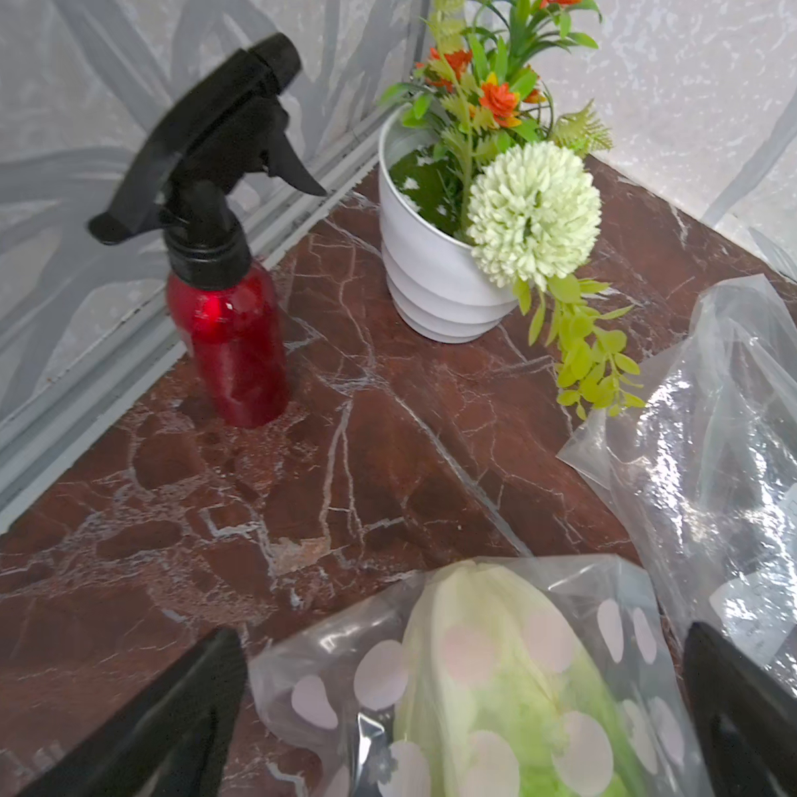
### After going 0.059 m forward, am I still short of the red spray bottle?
yes

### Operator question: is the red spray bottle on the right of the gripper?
no

